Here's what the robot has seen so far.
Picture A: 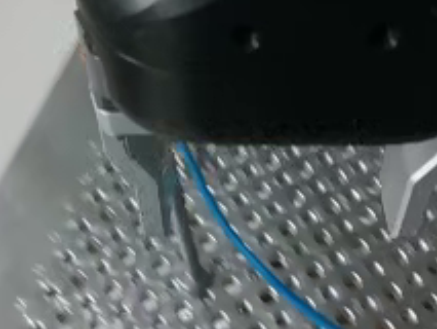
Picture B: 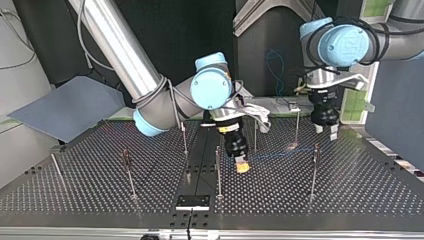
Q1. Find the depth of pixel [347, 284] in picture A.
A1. roughly 33 centimeters

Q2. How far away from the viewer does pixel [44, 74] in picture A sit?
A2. roughly 43 centimeters

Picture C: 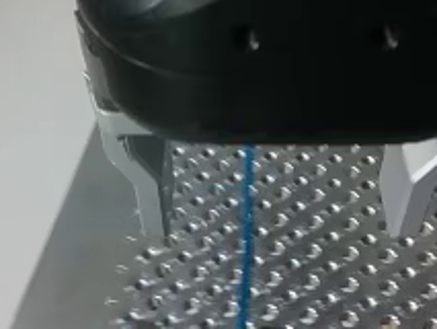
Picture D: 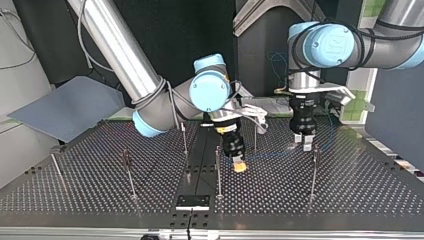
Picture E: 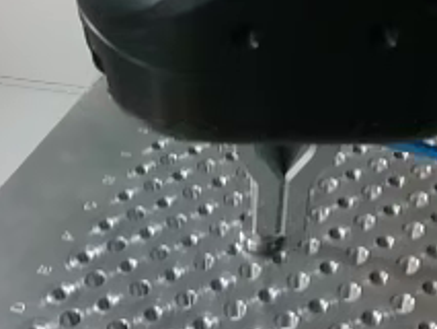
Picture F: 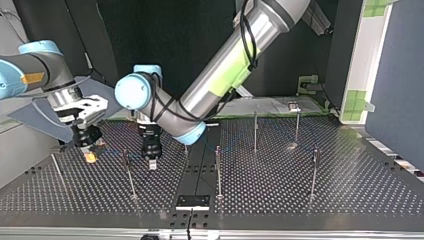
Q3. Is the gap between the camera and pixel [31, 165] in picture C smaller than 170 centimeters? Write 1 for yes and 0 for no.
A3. 1

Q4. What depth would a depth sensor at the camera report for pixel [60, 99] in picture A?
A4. roughly 41 centimeters

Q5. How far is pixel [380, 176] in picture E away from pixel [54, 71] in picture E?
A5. roughly 140 centimeters

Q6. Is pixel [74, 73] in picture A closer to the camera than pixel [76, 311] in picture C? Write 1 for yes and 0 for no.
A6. 0

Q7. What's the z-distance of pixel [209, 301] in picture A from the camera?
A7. roughly 33 centimeters

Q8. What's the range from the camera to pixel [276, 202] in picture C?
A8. roughly 37 centimeters

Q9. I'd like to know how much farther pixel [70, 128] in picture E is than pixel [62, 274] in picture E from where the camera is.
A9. roughly 8 centimeters

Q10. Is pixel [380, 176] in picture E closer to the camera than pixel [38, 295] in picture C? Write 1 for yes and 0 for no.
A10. 1

